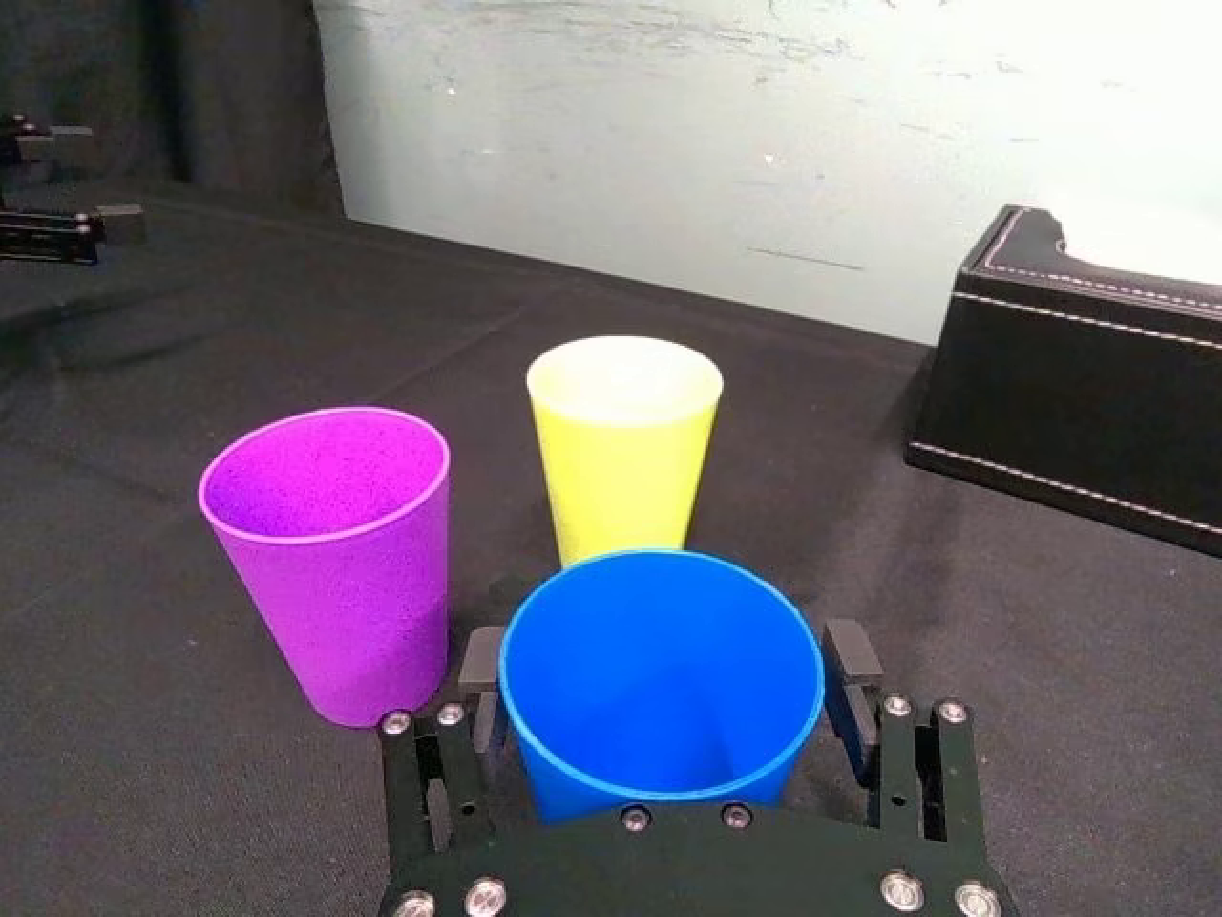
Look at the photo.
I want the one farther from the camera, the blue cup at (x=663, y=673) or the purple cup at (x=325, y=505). the purple cup
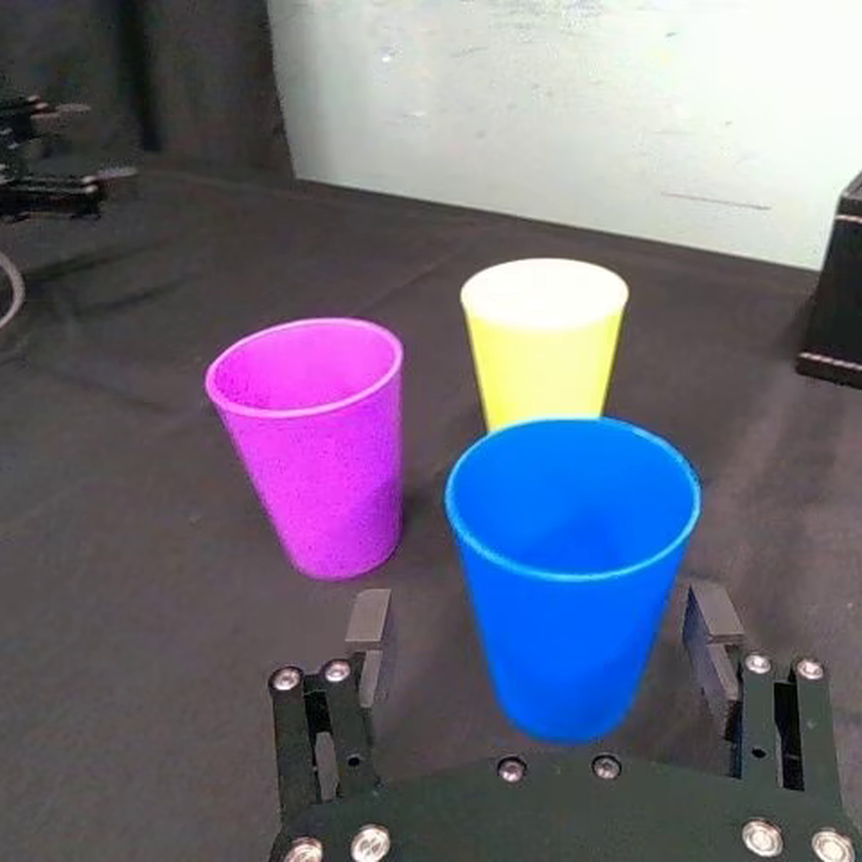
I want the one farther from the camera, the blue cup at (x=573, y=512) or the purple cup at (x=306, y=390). the purple cup
